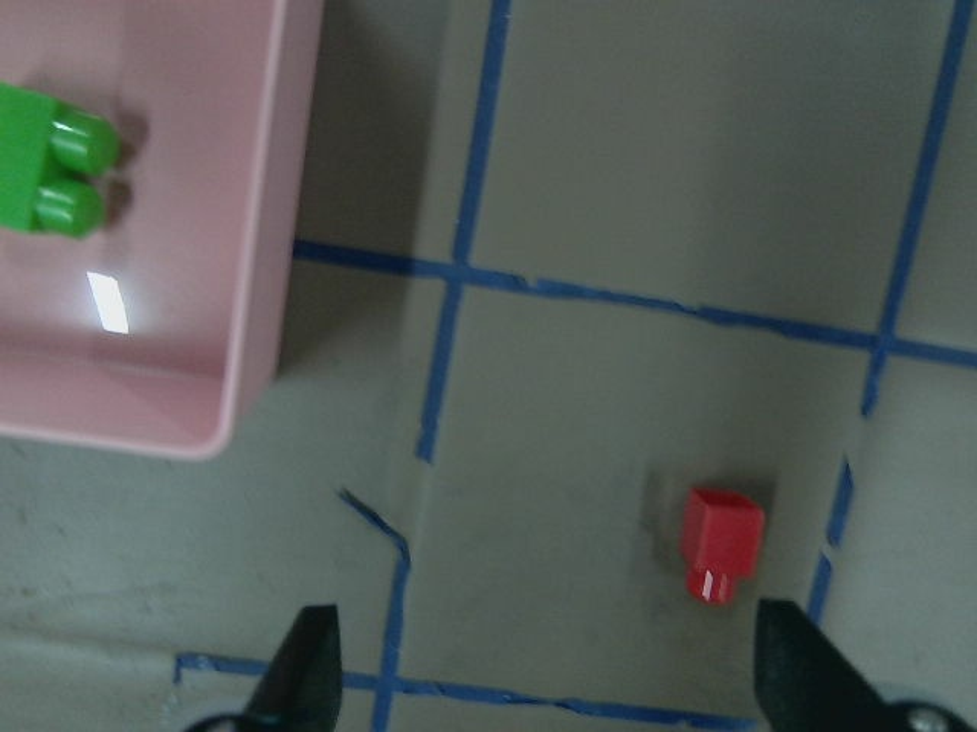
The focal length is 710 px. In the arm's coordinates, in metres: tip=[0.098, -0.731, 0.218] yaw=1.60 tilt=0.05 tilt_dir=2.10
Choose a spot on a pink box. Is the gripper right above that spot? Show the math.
Pink box: pixel (202, 84)
Going straight down, the gripper lands at: (495, 437)
Offset right in the image ~ -0.140 m
Offset up in the image ~ 0.184 m
Image right, in the arm's axes = (cos(yaw), sin(yaw)) = (cos(1.60), sin(1.60)) = (-0.029, 1.000)
Image up, in the arm's axes = (-sin(yaw), cos(yaw)) = (-1.000, -0.029)
Move = offset right * image right + offset up * image up = -0.140 * (-0.029, 1.000) + 0.184 * (-1.000, -0.029) = (-0.180, -0.145) m
New position = tip + move = (0.098, -0.731) + (-0.180, -0.145) = (-0.082, -0.876) m
Length of the move = sqrt((-0.180)**2 + (-0.145)**2) = 0.231 m
Lined up (within 0.02 m)? 0.231 >= 0.02, so no
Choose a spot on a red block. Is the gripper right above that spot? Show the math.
Red block: pixel (724, 522)
Going straight down, the gripper lands at: (495, 437)
Offset right in the image ~ 0.117 m
Offset up in the image ~ -0.043 m
Image right, in the arm's axes = (cos(yaw), sin(yaw)) = (cos(1.60), sin(1.60)) = (-0.029, 1.000)
Image up, in the arm's axes = (-sin(yaw), cos(yaw)) = (-1.000, -0.029)
Move = offset right * image right + offset up * image up = 0.117 * (-0.029, 1.000) + (-0.043) * (-1.000, -0.029) = (0.040, 0.118) m
New position = tip + move = (0.098, -0.731) + (0.040, 0.118) = (0.138, -0.613) m
Length of the move = sqrt(0.040**2 + 0.118**2) = 0.125 m
Lined up (within 0.02 m)? 0.125 >= 0.02, so no
